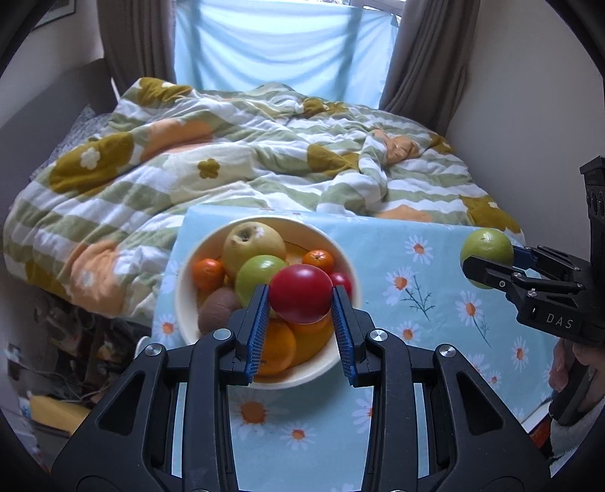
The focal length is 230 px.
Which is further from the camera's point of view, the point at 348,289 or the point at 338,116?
the point at 338,116

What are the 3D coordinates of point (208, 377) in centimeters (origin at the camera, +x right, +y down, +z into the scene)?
(-2.8, 4.4, 5.7)

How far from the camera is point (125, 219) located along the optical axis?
0.51 m

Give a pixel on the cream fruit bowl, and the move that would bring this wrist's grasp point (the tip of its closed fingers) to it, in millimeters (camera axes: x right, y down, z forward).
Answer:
[183,295], offset (-125, 34, 89)

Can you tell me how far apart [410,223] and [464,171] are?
2.319 ft

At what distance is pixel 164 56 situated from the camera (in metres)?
0.84

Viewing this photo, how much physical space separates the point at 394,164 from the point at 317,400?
0.83 meters

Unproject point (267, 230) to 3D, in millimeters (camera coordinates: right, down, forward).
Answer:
(-35, -1, 241)

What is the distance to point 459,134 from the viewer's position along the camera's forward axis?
3.414 feet

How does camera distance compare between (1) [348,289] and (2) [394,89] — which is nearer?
(1) [348,289]

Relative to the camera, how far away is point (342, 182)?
563 millimetres

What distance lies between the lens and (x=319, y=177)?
0.68 m

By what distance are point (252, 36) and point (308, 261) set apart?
138.2 cm

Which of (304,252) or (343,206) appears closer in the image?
(304,252)

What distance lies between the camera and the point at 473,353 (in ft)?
0.74

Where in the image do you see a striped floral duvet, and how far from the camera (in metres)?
(246, 159), 0.650 metres

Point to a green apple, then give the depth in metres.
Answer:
[257, 274], 0.179 metres

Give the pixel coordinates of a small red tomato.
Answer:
(342, 282)

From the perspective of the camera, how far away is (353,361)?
72 mm

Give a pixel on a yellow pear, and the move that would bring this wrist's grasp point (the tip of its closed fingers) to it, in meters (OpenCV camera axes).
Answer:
(252, 244), offset (-0.047, -0.022, 0.093)

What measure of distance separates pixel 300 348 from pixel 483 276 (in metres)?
0.18

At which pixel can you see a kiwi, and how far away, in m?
(217, 314), 0.200 m

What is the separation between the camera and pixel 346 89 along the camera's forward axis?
1.26 meters
